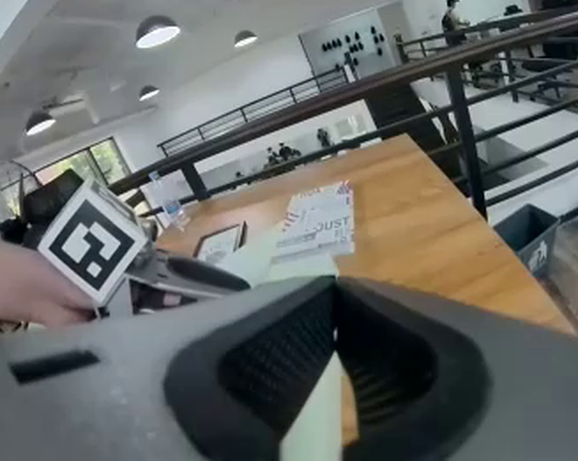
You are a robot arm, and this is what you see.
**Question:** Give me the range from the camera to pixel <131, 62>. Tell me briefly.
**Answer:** Roughly 17.9 feet.

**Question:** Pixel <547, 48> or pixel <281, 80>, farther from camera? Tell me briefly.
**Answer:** It would be pixel <281, 80>.

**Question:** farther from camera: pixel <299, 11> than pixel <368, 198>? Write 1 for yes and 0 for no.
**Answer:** 1

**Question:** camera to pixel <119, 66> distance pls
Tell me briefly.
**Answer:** About 17.1 feet.

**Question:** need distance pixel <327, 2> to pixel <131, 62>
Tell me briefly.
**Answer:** About 17.1 feet.

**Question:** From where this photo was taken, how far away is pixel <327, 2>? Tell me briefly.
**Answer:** Approximately 15.9 feet.

